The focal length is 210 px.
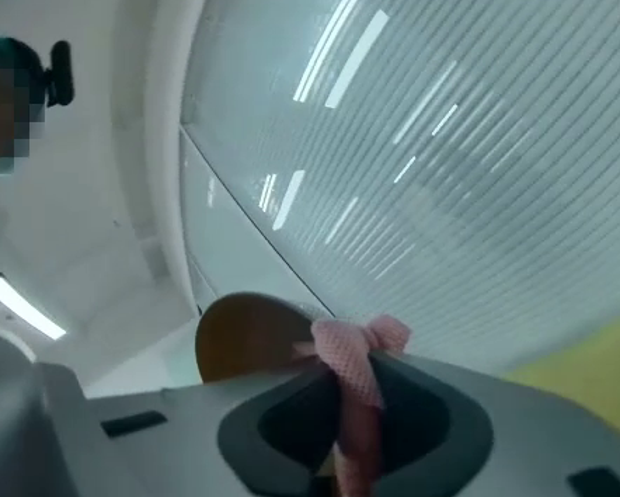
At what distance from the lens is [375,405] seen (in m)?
0.089

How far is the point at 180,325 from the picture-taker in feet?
8.966

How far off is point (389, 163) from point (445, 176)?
0.360 feet

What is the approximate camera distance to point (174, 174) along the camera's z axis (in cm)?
125.6

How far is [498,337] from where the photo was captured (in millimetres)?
316

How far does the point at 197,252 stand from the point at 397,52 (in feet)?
5.110

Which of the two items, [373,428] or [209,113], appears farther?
[209,113]

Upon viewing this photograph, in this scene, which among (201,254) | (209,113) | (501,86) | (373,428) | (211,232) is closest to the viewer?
(373,428)

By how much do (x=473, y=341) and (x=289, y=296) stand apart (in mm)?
613

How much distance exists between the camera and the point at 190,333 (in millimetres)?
2776

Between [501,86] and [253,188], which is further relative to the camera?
[253,188]

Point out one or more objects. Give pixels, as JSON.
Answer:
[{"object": "cloth", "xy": [356, 375]}, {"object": "bowl", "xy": [247, 333]}]

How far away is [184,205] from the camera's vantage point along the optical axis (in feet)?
4.392

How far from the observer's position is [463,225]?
1.008 feet

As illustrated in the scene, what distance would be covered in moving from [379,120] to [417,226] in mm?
219

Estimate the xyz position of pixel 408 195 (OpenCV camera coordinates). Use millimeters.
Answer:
(183, -101, 362)

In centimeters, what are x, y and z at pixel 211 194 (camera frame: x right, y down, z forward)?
(-46.4, -24.5, 96.6)

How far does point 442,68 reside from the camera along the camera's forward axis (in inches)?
9.25
